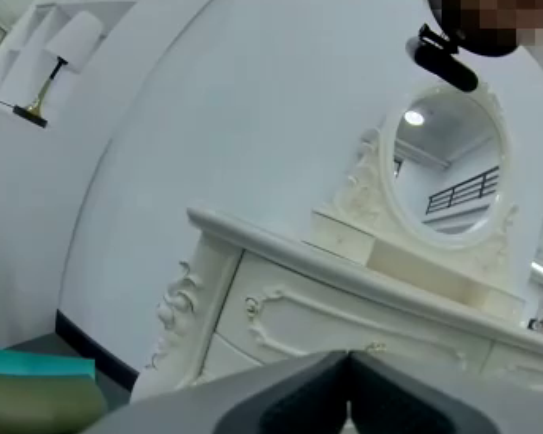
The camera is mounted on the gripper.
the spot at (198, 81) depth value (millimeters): 823
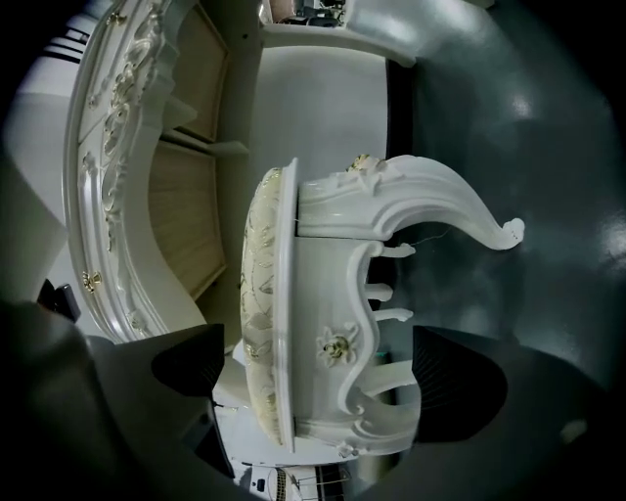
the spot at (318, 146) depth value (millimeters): 368
